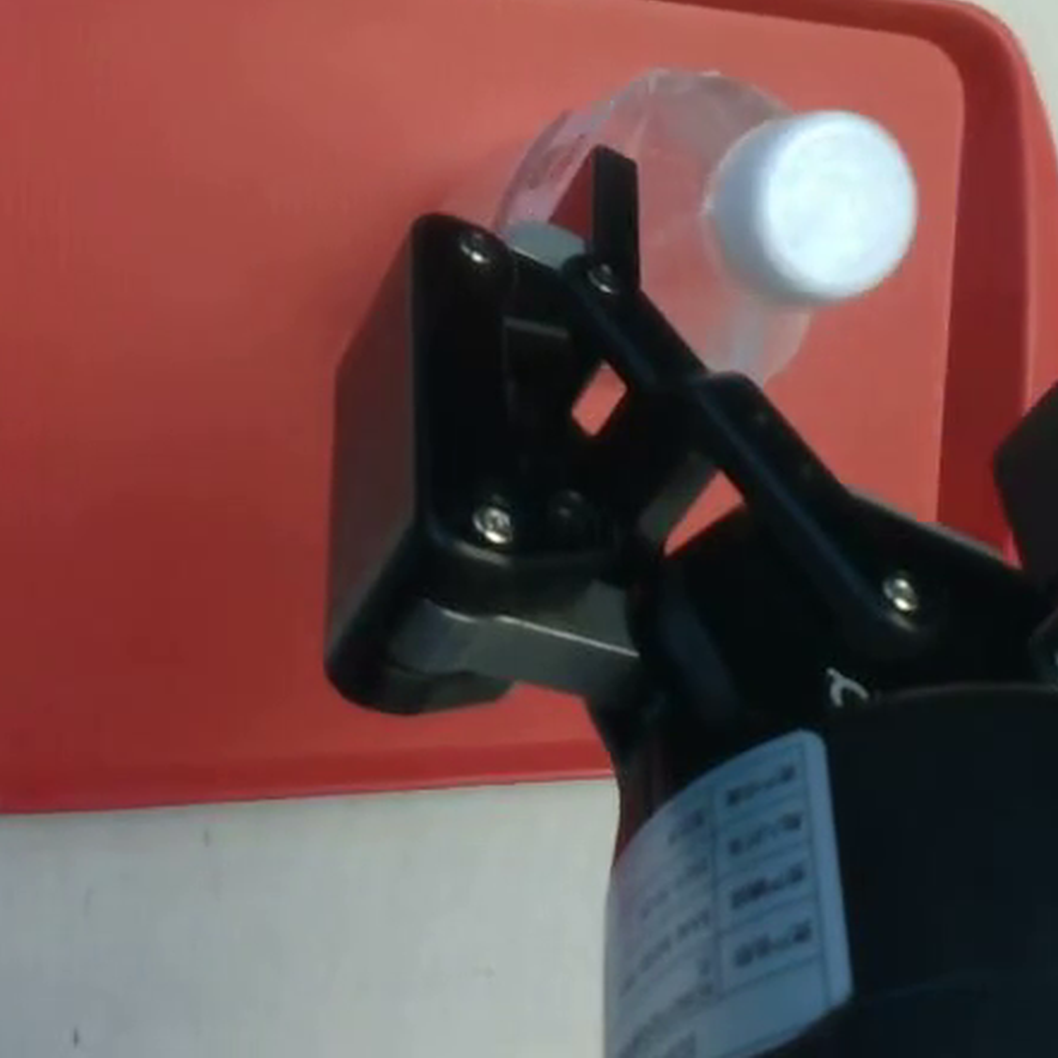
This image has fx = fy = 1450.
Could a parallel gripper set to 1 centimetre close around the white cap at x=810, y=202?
nope
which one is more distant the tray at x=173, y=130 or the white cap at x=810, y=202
the tray
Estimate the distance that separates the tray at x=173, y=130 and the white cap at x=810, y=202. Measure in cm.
24.6 centimetres
